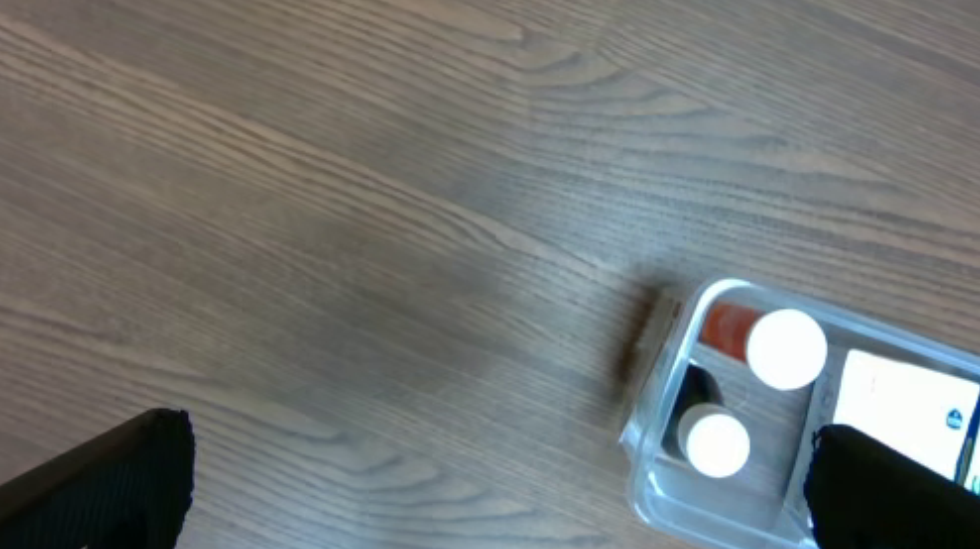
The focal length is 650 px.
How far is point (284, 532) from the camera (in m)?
0.41
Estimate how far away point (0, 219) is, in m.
0.41
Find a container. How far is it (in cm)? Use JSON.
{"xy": [740, 514], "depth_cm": 40.9}
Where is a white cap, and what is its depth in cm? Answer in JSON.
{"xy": [784, 337], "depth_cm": 27.7}
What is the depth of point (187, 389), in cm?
40.7
